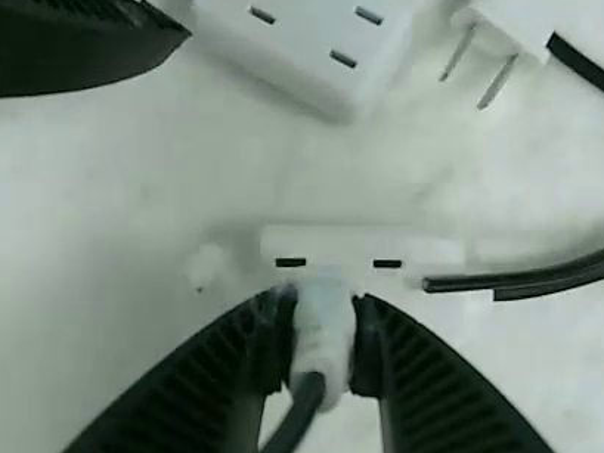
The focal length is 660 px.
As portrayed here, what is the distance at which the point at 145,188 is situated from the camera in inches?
6.80

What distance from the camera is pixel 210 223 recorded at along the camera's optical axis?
170 millimetres

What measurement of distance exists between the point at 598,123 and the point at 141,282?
122mm

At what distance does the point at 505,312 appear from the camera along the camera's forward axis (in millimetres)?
161

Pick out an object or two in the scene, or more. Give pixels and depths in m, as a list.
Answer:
- flat outlet [356,241]: 0.166 m
- white plug [322,354]: 0.117 m

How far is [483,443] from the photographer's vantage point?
0.091m

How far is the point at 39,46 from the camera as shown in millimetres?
108

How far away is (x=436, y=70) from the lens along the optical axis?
168 millimetres

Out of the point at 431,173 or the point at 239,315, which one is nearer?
the point at 239,315

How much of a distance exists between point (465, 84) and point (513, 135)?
0.018m

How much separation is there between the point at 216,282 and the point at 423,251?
5.2cm

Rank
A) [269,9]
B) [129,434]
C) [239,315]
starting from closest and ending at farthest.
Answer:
1. [129,434]
2. [239,315]
3. [269,9]

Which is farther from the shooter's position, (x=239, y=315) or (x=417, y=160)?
(x=417, y=160)

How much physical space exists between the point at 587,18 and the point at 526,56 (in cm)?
1.9

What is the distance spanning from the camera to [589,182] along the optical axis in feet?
0.531

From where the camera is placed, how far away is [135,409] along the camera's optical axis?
3.87 inches

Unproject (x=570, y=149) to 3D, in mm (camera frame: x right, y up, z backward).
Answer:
(68, 19, -163)

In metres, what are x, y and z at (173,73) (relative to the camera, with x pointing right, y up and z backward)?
(-0.033, 0.039, -0.175)
